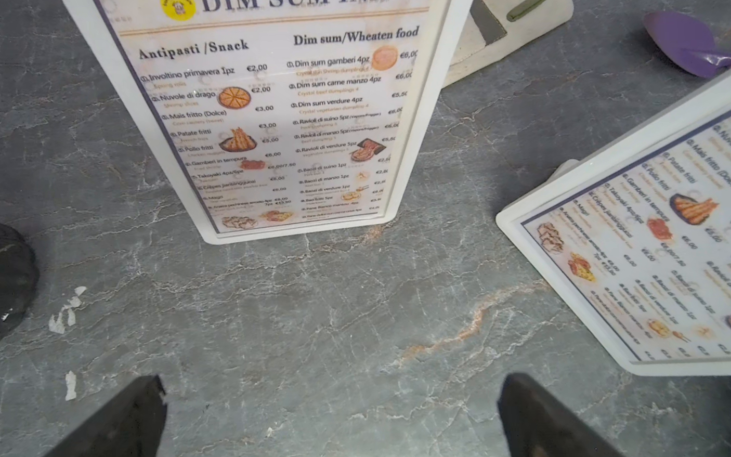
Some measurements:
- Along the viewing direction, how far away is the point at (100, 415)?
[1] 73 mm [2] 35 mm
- 1
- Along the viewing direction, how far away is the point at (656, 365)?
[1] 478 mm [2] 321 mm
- 2
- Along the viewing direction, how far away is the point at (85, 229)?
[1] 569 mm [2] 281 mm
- 2
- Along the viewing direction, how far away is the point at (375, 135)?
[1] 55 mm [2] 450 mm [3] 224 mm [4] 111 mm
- 3
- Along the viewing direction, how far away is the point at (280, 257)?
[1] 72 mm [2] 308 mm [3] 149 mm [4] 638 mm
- 2
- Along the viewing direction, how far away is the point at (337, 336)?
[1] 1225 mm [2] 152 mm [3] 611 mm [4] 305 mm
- 4
